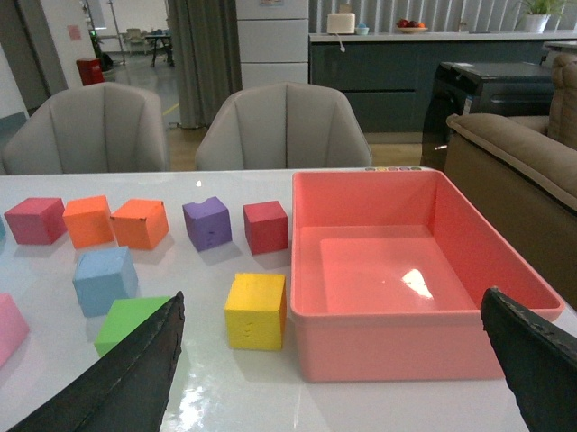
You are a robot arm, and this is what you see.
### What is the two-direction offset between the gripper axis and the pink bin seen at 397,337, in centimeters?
right: 9.3 / down: 19.4

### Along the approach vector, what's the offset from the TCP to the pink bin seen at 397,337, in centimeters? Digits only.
16.1

